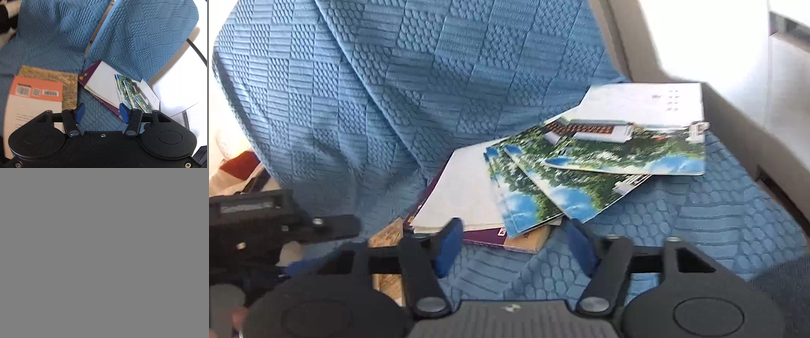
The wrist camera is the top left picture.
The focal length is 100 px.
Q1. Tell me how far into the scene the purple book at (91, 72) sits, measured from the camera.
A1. The depth is 14.4 in.

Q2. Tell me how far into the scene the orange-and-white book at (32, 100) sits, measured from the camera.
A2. The depth is 7.6 in.

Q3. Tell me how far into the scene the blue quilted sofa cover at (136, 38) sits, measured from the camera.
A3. The depth is 14.5 in.

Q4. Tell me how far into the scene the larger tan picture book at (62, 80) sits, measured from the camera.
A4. The depth is 10.9 in.

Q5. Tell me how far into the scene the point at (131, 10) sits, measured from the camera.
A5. The depth is 11.3 in.

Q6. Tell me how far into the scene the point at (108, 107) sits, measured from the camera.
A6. The depth is 12.6 in.

